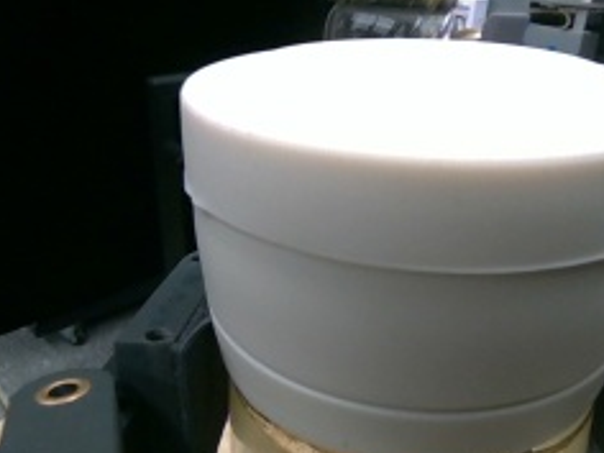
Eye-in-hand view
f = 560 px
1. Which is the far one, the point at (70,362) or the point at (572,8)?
The point at (572,8), by depth.
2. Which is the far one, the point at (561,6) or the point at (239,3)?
The point at (561,6), by depth.
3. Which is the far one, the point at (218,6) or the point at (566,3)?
The point at (566,3), by depth.
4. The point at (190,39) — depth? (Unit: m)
Estimated at 1.35 m.
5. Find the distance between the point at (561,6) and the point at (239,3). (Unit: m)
They're about 3.72 m apart.
